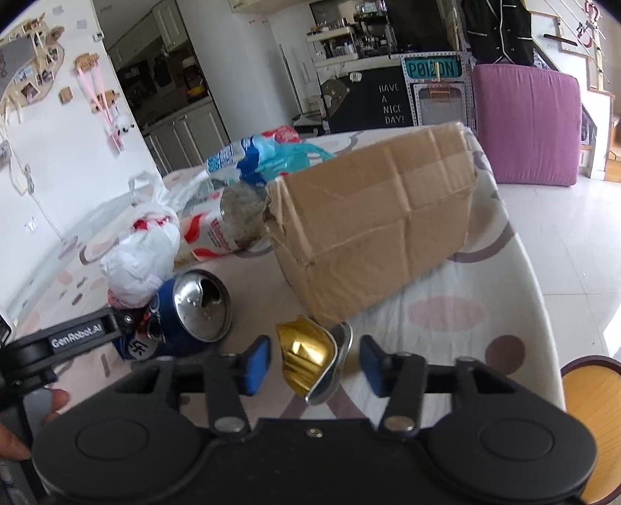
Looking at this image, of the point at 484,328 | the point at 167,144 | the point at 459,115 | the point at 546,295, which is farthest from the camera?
the point at 167,144

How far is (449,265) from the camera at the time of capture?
7.62 inches

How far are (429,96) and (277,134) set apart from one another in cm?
170.2

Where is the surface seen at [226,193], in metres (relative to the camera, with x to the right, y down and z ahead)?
(-0.089, -0.075, 0.267)

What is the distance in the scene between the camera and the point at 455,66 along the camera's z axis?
128.1cm

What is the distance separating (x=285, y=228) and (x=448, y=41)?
2.176m

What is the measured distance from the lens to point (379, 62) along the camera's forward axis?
1.479 m

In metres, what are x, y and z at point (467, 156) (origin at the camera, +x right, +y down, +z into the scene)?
(0.092, -0.069, 0.150)

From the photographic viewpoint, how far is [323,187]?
0.430 feet

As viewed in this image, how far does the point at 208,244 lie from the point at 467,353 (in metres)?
0.240

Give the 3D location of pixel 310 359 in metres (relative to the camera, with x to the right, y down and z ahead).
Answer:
(-0.003, 0.039, 0.121)

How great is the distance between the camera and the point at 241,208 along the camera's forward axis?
0.882 feet

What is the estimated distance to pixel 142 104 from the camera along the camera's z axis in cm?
245.4

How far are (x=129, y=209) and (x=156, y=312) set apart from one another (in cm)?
52.8

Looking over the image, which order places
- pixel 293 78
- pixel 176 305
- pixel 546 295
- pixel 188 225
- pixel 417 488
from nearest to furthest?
pixel 417 488 < pixel 176 305 < pixel 188 225 < pixel 546 295 < pixel 293 78

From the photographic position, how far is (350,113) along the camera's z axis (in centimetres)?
182.1

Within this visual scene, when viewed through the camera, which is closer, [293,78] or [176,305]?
[176,305]

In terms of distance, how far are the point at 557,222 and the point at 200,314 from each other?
5.588 feet

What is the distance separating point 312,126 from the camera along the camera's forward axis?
212.2 centimetres

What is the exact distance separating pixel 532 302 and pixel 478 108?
1.723 meters

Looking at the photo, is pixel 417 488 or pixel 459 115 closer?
pixel 417 488

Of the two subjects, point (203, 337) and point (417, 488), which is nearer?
point (417, 488)

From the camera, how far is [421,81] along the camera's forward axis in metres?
1.426
